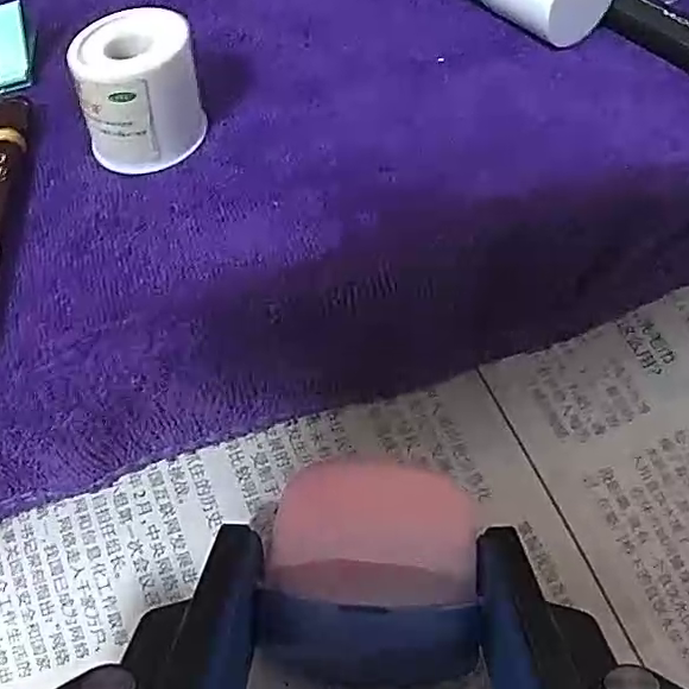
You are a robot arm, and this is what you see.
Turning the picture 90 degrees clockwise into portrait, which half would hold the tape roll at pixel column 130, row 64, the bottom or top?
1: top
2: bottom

1

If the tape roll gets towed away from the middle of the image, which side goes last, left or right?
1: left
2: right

2

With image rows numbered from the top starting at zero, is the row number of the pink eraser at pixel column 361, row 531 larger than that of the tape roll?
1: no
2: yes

2

